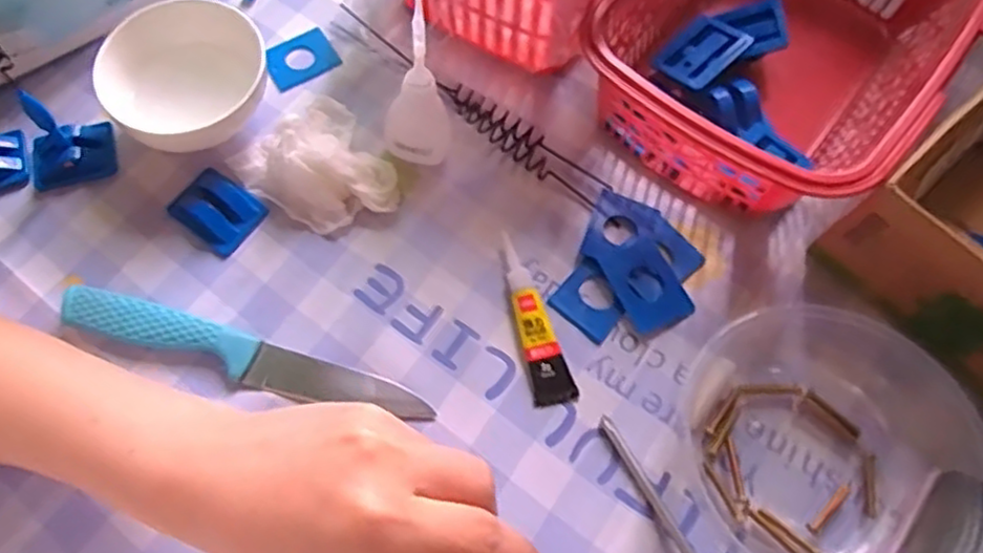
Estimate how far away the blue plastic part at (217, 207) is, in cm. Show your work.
Edge pixels: (188, 185), (249, 236)
Actual size parallel to the image plane ≈ 4.2 cm
Apparent size = √((249 − 188)² + (236 − 185)²) = 80 px
Focal length ≈ 720 px
Distance = focal length × actual size / apparent size = 720 × 4.2 / 80 = 37.8 cm
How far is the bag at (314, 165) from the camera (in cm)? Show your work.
Edge pixels: (297, 101), (390, 212)
Actual size parallel to the image plane ≈ 7.7 cm
Apparent size = √((390 − 297)² + (212 − 101)²) = 145 px
Distance = focal length × actual size / apparent size = 720 × 7.7 / 145 = 38.2 cm
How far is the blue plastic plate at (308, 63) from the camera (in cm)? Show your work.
Edge pixels: (268, 75), (332, 45)
Actual size parallel to the image plane ≈ 4.2 cm
Apparent size = √((332 − 268)² + (75 − 45)²) = 71 px
Distance = focal length × actual size / apparent size = 720 × 4.2 / 71 = 42.6 cm
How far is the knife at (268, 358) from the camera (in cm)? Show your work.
Edge pixels: (61, 298), (430, 421)
Actual size parallel to the image plane ≈ 18.7 cm
Apparent size = √((430 − 61)² + (421 − 298)²) = 389 px
Distance = focal length × actual size / apparent size = 720 × 18.7 / 389 = 34.6 cm
